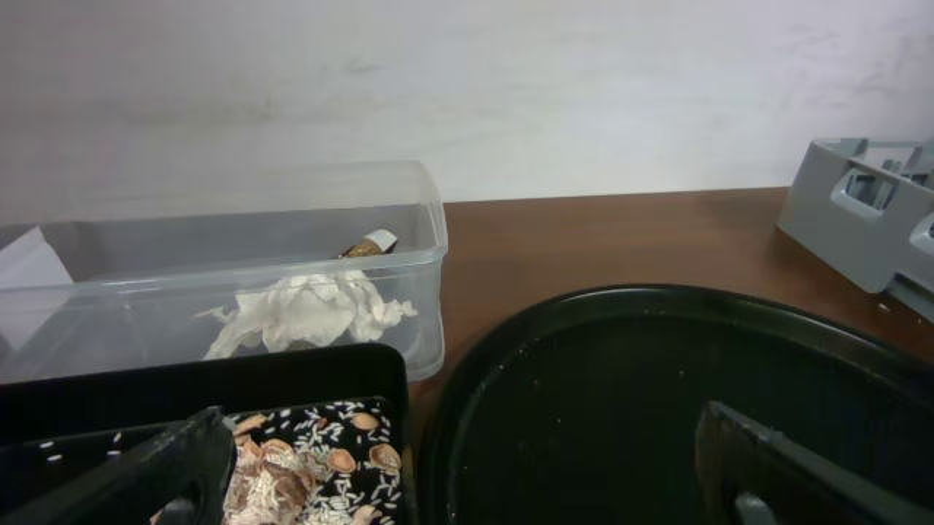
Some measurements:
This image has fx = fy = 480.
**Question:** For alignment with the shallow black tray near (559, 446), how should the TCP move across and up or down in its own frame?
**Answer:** 0.058m to the right / 0.161m down

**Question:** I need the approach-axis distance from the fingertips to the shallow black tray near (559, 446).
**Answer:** 0.144m

